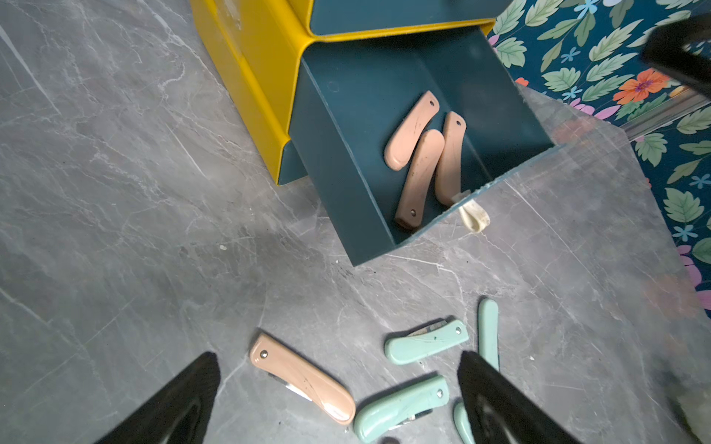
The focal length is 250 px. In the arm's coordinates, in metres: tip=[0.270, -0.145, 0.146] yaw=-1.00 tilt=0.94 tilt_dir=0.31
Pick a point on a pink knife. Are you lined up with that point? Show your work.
Pink knife: at (304, 378)
Going straight down, the gripper lands at: (290, 353)
Offset right in the image ≈ 0.013 m
Offset up in the image ≈ -0.018 m
Image right, in the arm's axes = (cos(yaw), sin(yaw)) = (cos(-1.00), sin(-1.00)) = (0.540, -0.841)
Image up, in the arm's axes = (-sin(yaw), cos(yaw)) = (0.841, 0.540)
Move = offset right × image right + offset up × image up = 0.013 × (0.540, -0.841) + (-0.018) × (0.841, 0.540) = (-0.008, -0.021) m
Goal = tip + move = (0.270, -0.145) + (-0.008, -0.021) = (0.262, -0.166) m
Distance to move = √((-0.008)² + (-0.021)²) = 0.022 m
Lined up (within 0.02 m)? 0.022 ≥ 0.02, so no
